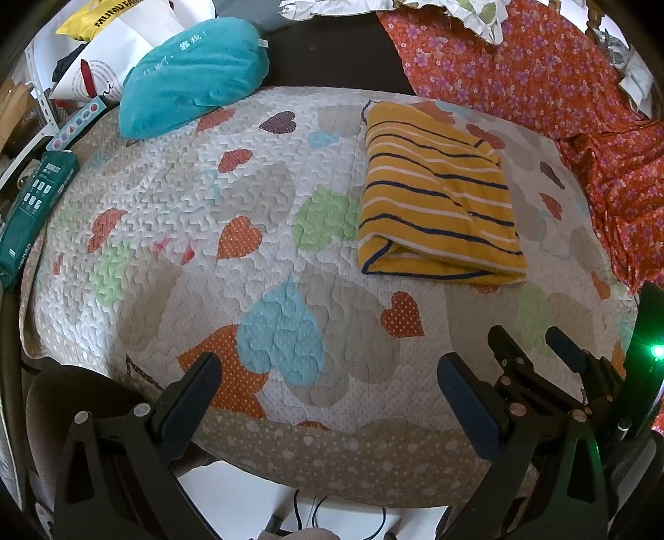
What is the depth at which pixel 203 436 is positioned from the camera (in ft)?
0.672

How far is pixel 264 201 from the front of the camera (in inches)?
12.20

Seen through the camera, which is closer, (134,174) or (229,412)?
(229,412)

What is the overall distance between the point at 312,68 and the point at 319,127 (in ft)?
0.852

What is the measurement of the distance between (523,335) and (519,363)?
0.136 m

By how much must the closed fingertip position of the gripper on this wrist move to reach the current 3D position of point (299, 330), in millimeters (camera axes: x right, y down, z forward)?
(-28, 11, 99)

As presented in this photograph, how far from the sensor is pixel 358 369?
8.38 inches

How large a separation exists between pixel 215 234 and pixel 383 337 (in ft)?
0.737

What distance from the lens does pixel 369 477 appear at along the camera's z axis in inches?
7.25

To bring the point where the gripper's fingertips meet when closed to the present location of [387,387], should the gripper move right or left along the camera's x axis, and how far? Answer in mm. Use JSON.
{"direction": "right", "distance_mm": 51}

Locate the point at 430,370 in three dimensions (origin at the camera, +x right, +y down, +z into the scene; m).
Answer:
(0.093, 0.083, 0.211)

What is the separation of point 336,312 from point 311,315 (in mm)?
24

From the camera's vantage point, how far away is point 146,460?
0.142 ft

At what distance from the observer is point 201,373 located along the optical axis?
0.090m

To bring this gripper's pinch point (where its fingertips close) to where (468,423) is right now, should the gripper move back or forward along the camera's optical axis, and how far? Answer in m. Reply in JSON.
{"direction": "back", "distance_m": 0.055}

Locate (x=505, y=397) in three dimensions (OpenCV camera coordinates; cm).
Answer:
(9.5, 6.4, 10.3)

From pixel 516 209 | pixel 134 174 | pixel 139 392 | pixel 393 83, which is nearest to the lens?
pixel 139 392

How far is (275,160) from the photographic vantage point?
0.353 m

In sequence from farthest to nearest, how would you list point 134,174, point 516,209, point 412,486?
point 134,174 > point 516,209 > point 412,486

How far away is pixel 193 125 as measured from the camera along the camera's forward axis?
424 mm

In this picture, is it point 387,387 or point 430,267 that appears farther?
point 430,267

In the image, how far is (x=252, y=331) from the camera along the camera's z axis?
23.1 cm

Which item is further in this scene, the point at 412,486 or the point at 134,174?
the point at 134,174

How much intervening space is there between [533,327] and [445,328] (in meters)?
0.127

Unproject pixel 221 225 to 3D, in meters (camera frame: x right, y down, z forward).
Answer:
(-0.134, -0.067, 0.292)

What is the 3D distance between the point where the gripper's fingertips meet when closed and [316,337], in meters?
0.098

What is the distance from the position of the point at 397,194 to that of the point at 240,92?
459 millimetres
